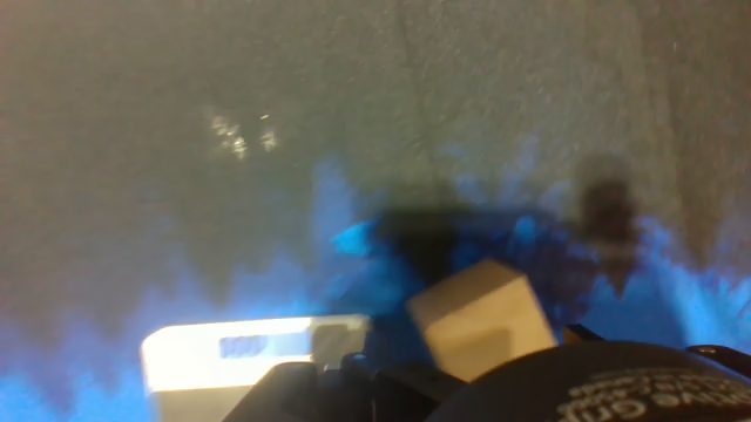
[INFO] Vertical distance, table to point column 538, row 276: 0mm
